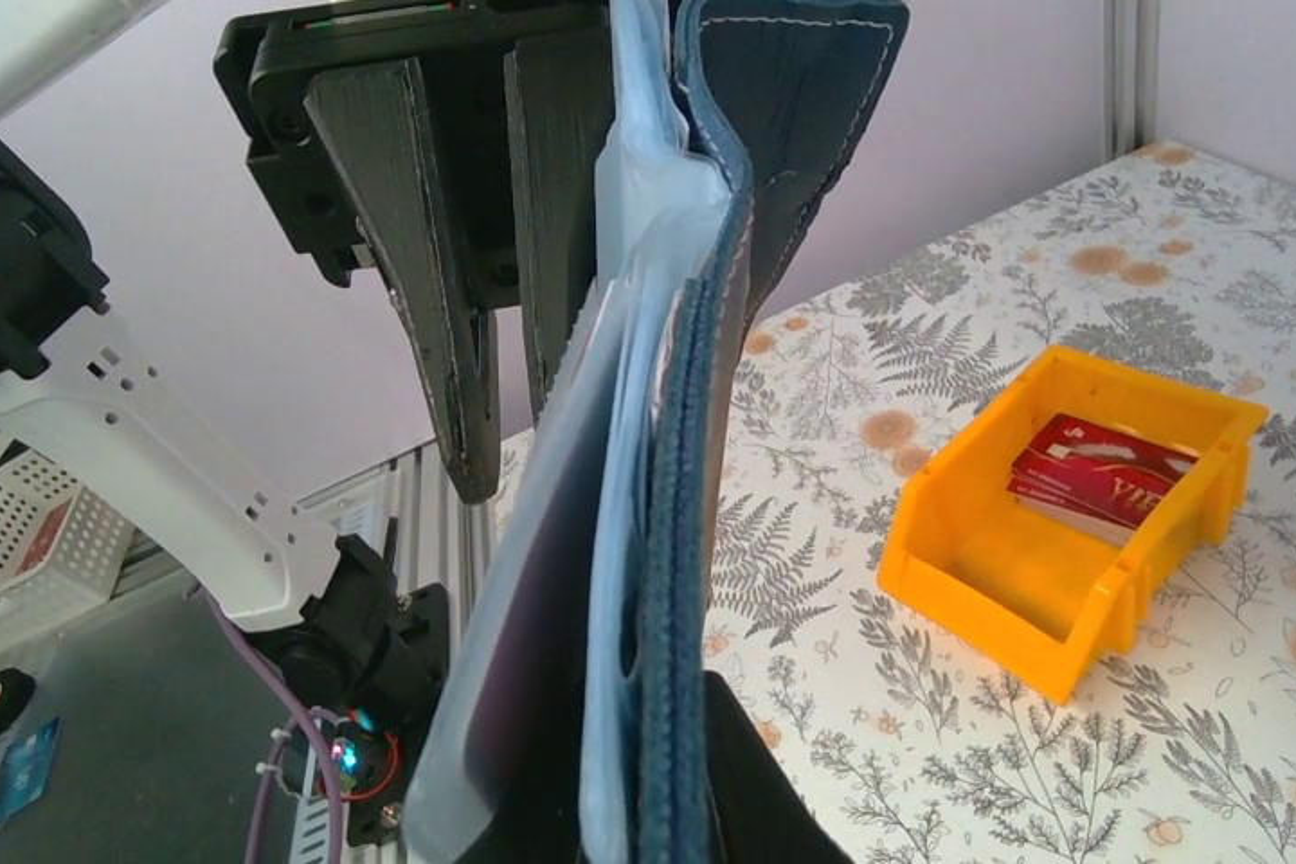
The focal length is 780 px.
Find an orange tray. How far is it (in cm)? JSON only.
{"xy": [1021, 584], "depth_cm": 45.4}
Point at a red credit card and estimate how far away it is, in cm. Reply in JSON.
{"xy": [1095, 472], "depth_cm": 44.9}
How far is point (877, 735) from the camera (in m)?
0.426
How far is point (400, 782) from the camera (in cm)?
50.3
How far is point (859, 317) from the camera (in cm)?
69.2
